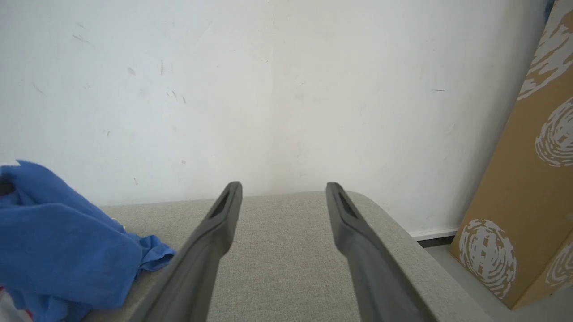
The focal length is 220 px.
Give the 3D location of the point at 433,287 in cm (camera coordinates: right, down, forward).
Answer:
(20.4, 17.5, 29.5)

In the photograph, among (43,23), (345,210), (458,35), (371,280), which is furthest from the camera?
(458,35)

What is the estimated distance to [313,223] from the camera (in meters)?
0.401

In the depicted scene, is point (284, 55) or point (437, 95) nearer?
point (284, 55)

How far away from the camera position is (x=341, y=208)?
0.090 metres

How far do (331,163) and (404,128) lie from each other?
8.74 inches

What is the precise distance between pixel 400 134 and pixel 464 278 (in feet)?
1.743

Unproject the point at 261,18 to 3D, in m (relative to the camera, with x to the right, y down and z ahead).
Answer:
(-0.048, -0.291, 0.448)

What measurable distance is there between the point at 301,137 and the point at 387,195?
352mm

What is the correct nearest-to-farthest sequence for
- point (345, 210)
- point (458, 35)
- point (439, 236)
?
1. point (345, 210)
2. point (458, 35)
3. point (439, 236)

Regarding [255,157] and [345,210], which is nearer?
[345,210]

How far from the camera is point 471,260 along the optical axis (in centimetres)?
69.9

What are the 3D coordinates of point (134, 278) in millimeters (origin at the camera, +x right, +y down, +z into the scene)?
(-183, 145, 265)

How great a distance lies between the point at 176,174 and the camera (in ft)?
1.831

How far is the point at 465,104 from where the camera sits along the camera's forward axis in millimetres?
605

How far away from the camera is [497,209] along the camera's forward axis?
619mm

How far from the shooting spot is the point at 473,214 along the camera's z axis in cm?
69.0

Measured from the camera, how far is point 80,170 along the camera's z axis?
0.516m

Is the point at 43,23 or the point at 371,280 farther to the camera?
the point at 43,23

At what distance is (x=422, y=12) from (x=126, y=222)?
75.0cm

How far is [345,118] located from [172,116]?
417 millimetres

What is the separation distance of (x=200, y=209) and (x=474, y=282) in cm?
85.6

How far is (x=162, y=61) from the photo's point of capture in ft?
1.482
